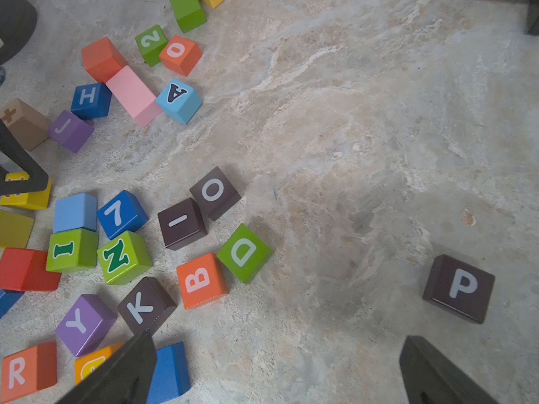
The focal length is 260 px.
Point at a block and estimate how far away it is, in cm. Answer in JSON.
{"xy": [178, 100], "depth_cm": 24.2}
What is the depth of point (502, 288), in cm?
17.1
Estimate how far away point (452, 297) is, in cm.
16.1
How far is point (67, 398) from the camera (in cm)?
6.3
